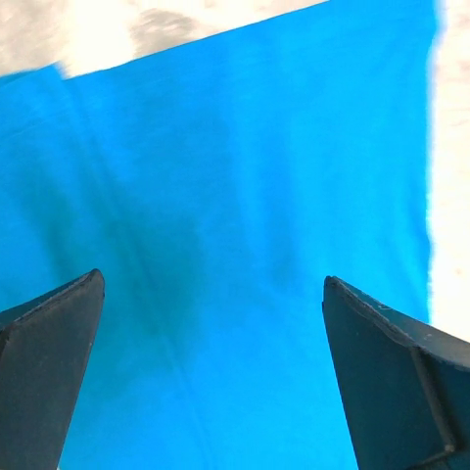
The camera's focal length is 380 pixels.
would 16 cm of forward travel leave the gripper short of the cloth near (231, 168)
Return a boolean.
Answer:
false
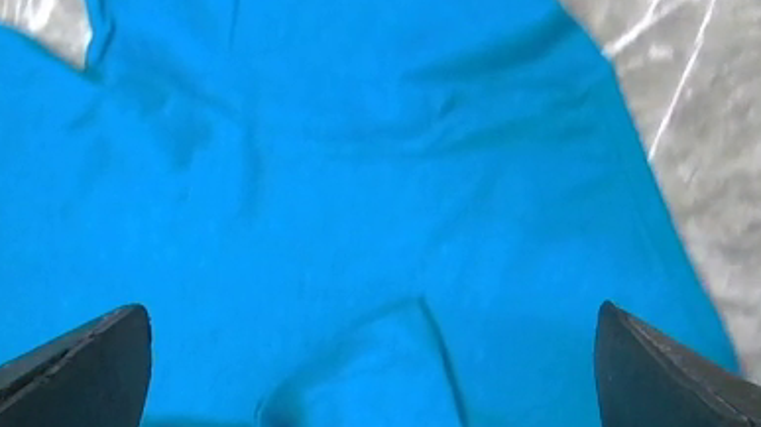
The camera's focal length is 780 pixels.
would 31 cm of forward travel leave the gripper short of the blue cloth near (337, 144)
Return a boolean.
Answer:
false
